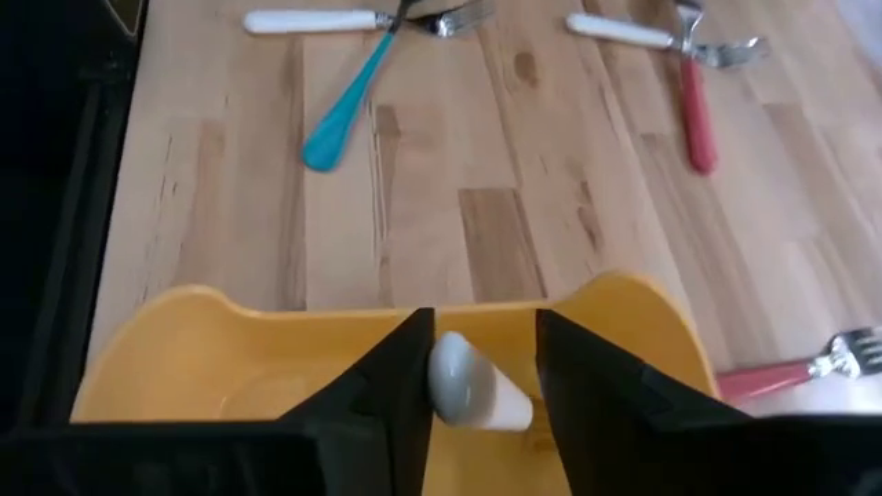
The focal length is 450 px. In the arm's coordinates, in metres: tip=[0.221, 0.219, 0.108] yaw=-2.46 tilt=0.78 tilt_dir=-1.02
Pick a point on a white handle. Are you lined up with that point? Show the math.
White handle: at (265, 21)
Going straight down, the gripper lands at: (437, 384)
Offset right in the image ≈ -0.119 m
Offset up in the image ≈ 0.226 m
Image right, in the arm's axes = (cos(yaw), sin(yaw)) = (cos(-2.46), sin(-2.46)) = (-0.777, -0.630)
Image up, in the arm's axes = (-sin(yaw), cos(yaw)) = (0.630, -0.777)
Move = offset right * image right + offset up * image up = -0.119 * (-0.777, -0.630) + 0.226 * (0.630, -0.777) = (0.235, -0.101) m
New position = tip + move = (0.221, 0.219) + (0.235, -0.101) = (0.456, 0.118) m
Distance to move = sqrt(0.235^2 + (-0.101)^2) = 0.256 m
Lined up (within 0.02 m)? 0.256 >= 0.02, so no
